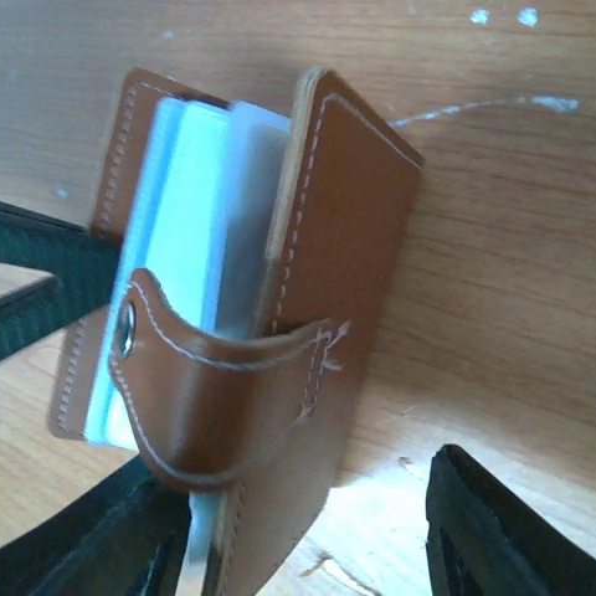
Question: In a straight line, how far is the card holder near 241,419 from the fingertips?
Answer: About 3.0 cm.

